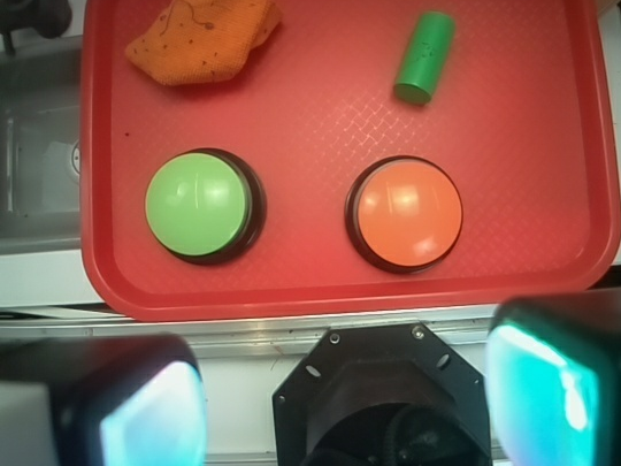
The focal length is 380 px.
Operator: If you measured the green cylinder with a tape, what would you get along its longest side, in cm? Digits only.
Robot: 7.1
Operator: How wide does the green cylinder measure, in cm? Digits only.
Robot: 3.0
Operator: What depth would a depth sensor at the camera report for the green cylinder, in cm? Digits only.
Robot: 27.6
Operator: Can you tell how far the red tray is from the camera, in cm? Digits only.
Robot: 29.4
